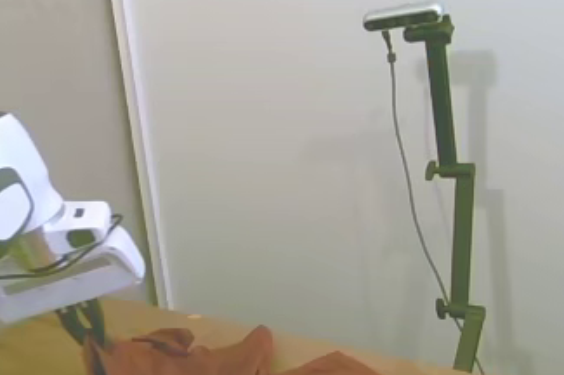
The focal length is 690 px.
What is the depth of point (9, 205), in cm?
70.5
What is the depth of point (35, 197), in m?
0.765
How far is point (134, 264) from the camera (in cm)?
81.8
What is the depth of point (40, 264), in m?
0.792
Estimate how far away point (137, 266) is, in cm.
82.5
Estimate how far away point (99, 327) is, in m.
0.882
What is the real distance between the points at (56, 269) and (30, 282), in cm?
3.8
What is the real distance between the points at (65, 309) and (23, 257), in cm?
10.7
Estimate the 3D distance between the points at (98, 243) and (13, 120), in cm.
16.7
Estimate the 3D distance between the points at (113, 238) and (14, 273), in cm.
13.1
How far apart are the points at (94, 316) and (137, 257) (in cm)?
10.0
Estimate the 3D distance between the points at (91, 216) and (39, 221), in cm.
6.2
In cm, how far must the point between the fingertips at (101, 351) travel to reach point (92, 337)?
3.5
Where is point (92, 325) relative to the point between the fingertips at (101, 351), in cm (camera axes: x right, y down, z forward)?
-0.7, -4.0, -3.5
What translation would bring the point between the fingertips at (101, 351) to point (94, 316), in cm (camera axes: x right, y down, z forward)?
-0.4, -5.2, -4.1
